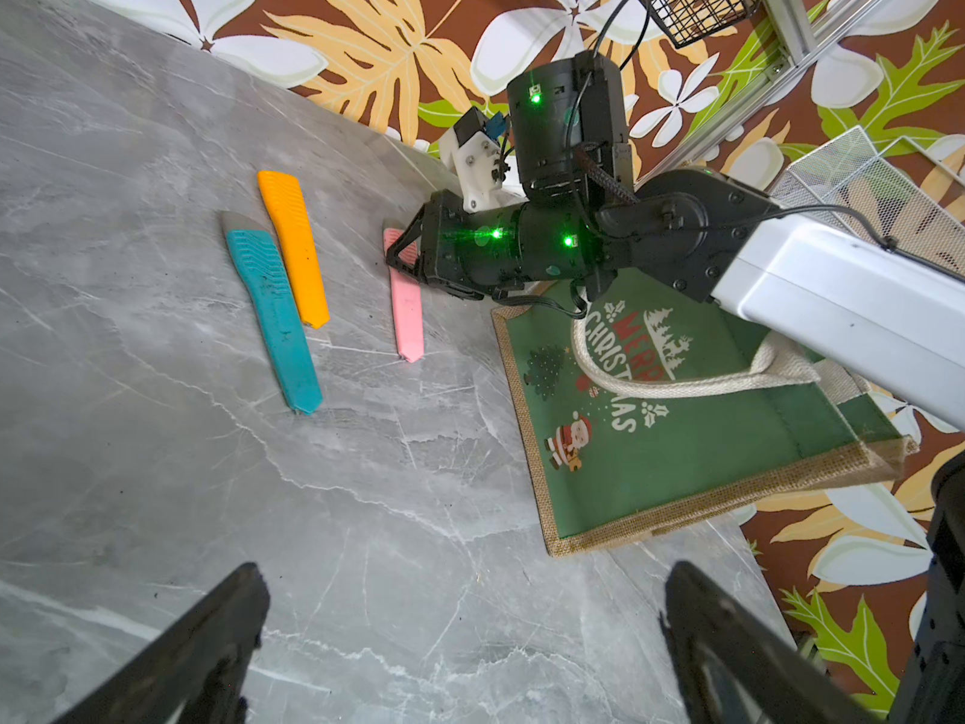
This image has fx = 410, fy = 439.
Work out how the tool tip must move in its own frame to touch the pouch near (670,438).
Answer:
158 millimeters right; 102 millimeters down; 187 millimeters forward
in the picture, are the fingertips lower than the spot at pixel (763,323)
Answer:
yes
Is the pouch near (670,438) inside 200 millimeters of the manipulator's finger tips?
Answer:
no
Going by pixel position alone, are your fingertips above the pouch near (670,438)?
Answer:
no
